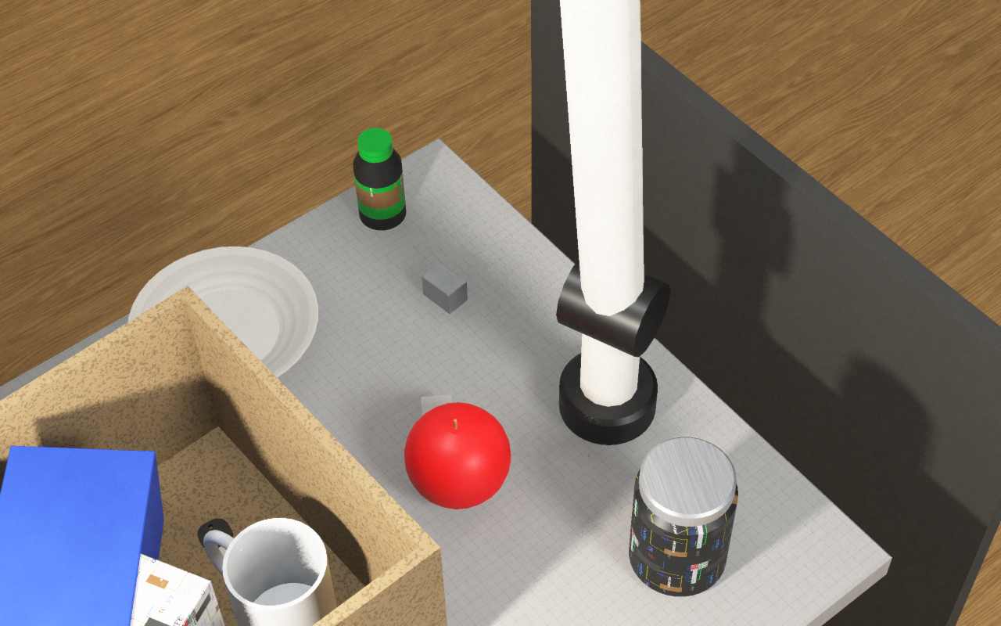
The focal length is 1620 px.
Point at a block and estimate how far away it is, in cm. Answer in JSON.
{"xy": [444, 288], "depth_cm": 140.1}
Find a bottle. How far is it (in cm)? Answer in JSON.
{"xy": [378, 181], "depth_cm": 142.7}
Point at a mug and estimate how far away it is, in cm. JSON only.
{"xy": [274, 573], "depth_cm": 123.0}
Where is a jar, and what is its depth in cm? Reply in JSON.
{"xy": [683, 516], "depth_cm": 115.1}
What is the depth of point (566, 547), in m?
1.270
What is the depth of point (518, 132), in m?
2.426
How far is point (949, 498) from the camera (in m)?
1.380
